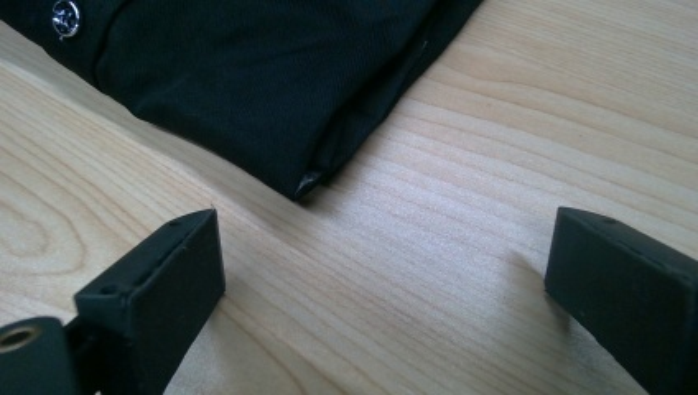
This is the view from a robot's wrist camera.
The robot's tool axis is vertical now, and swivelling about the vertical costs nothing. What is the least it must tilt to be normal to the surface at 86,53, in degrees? 46
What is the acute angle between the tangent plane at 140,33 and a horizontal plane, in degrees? 34
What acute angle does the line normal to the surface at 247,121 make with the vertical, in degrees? 6
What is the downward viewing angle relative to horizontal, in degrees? 62
